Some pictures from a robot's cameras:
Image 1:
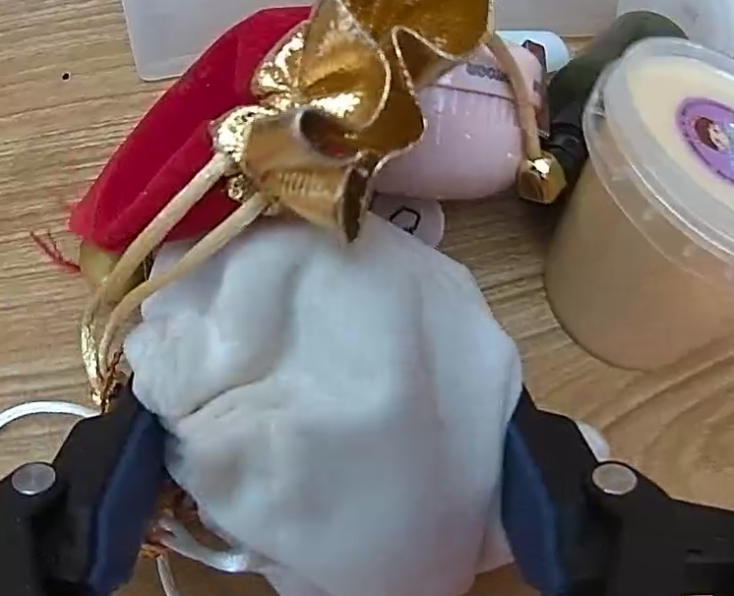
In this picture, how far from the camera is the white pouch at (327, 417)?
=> The white pouch at (327, 417) sits about 8.5 cm away.
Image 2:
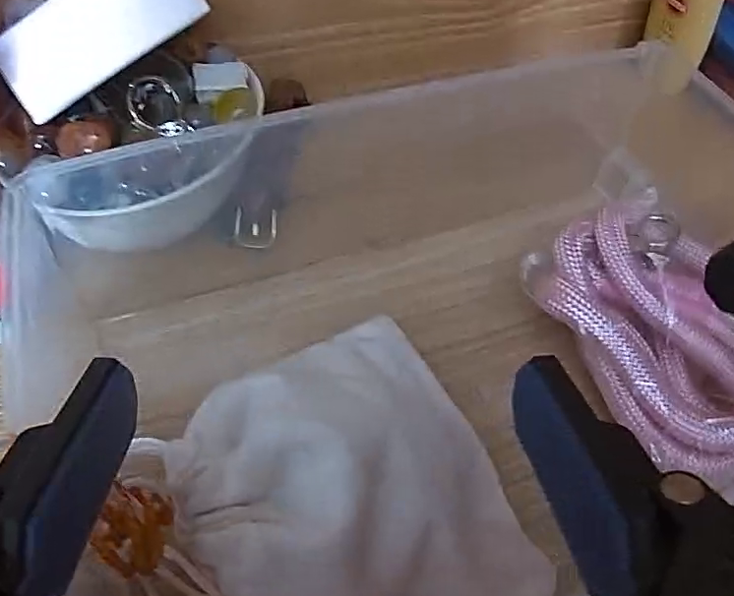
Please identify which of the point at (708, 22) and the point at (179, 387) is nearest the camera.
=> The point at (179, 387), I think.
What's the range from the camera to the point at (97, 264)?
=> The point at (97, 264) sits about 20.7 cm away.
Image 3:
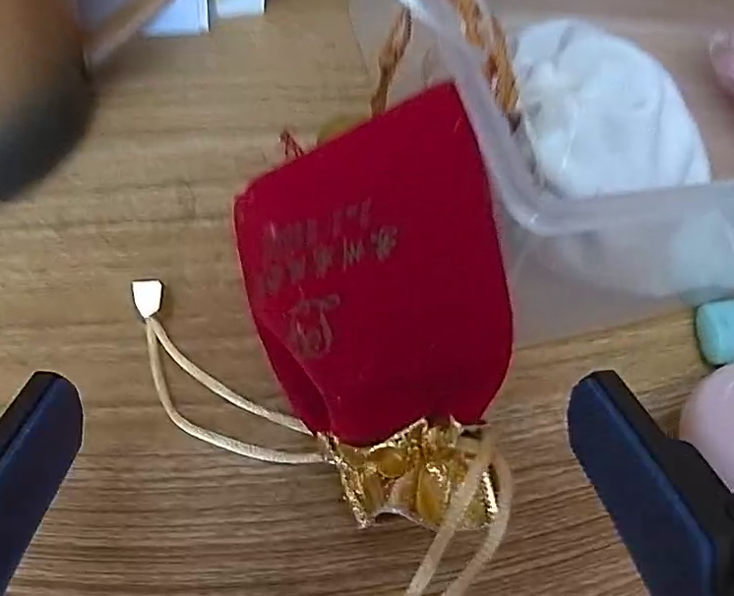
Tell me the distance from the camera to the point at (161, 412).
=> Roughly 14.2 cm.
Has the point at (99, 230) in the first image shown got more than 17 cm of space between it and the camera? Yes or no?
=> no
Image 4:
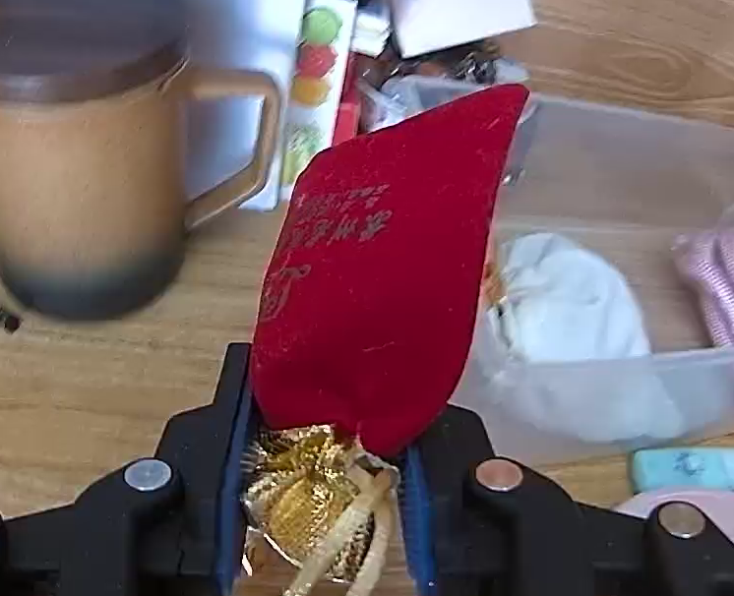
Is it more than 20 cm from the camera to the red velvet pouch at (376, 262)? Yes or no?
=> no
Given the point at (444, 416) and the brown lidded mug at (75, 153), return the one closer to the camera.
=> It looks like the point at (444, 416) is nearer.
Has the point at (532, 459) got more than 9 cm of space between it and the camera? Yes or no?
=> yes
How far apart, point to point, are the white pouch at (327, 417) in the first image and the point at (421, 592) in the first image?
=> Close to 3.5 cm.
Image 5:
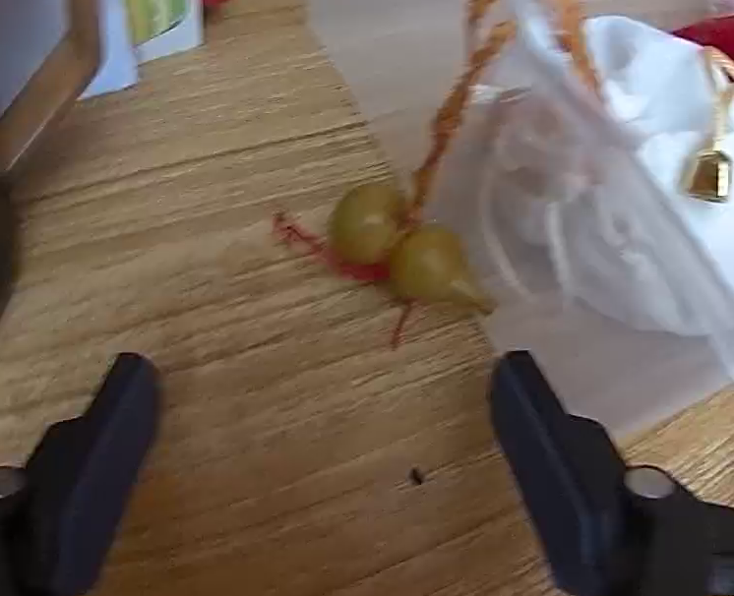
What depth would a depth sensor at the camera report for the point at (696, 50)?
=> Roughly 12.0 cm.
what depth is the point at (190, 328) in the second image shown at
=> About 21.3 cm.
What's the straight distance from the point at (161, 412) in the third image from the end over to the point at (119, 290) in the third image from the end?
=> They're about 3.7 cm apart.
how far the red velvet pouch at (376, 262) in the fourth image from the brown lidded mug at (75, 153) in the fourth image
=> They're about 11.1 cm apart.
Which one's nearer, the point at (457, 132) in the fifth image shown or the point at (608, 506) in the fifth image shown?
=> The point at (608, 506) in the fifth image shown.
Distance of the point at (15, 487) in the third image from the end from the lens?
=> The camera is 7.8 cm from the point at (15, 487) in the third image from the end.
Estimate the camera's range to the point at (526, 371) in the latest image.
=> 10.7 cm.
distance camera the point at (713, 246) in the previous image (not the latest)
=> Depth: 29.4 cm.
